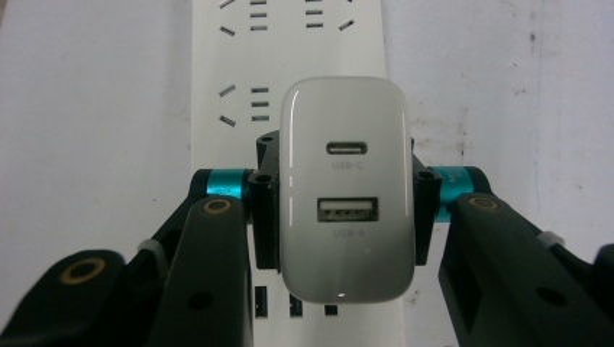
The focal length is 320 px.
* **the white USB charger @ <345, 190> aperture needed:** 1.3 inches.
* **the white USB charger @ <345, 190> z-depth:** 3.2 inches.
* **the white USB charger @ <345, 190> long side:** 2.3 inches.
